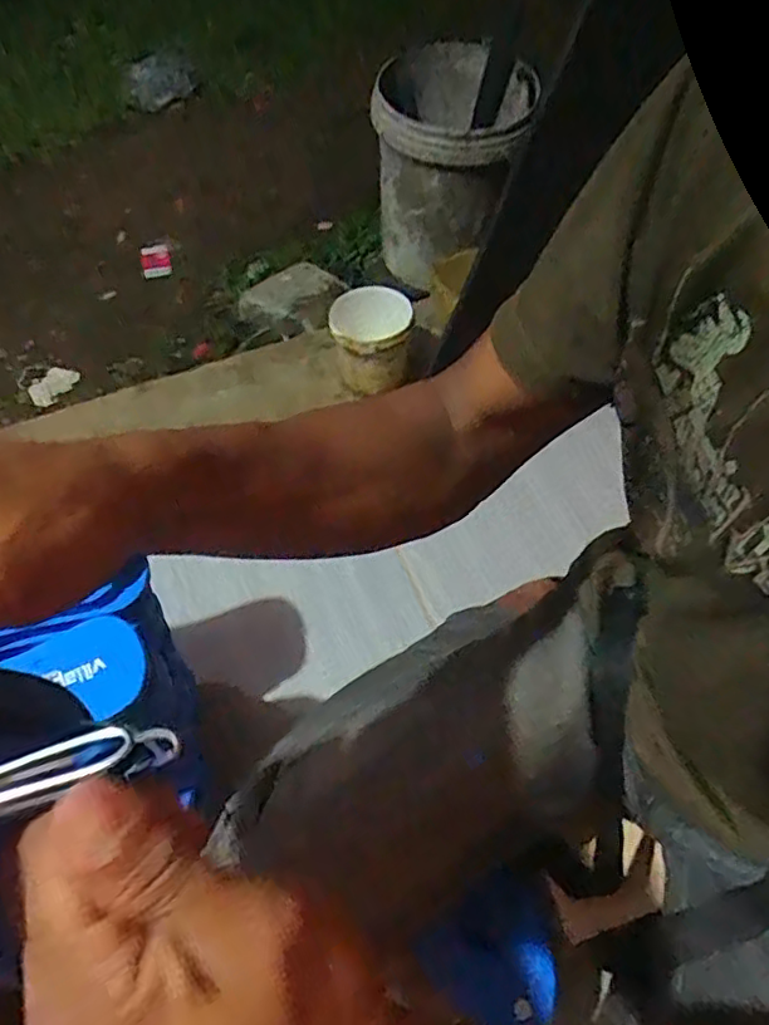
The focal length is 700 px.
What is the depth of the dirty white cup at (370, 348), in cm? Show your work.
Edge pixels: (369, 285), (369, 395)
Real span ≈ 17.4 cm
Span in the image = 395 − 285 = 110 px
Depth = focal length × real span / span in the image = 700 × 17.4 / 110 = 110.7 cm
